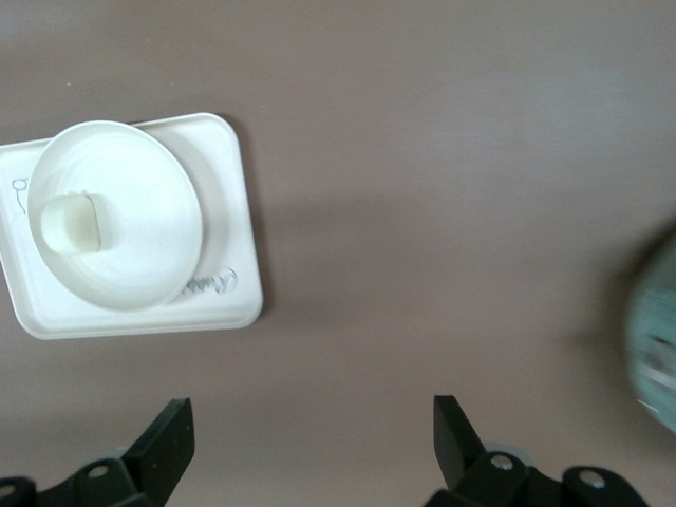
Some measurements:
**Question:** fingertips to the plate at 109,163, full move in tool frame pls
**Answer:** 0.224 metres left, 0.124 metres up, 0.271 metres forward

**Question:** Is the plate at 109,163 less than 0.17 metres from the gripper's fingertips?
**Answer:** no

